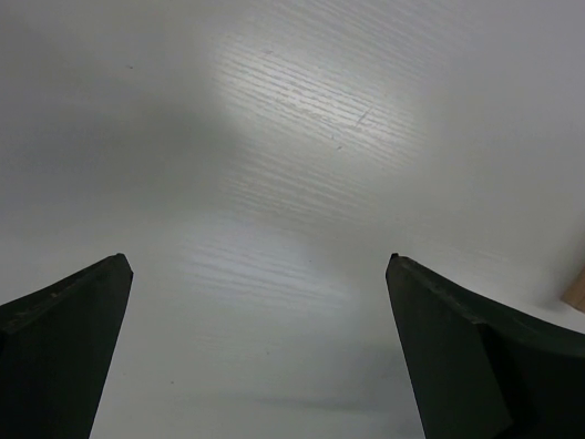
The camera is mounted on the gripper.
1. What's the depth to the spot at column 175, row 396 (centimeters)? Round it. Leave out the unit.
28
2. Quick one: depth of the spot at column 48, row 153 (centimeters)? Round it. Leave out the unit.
20
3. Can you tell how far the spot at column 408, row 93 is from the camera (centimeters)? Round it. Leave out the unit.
25
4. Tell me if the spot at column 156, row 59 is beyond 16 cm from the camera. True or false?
True.
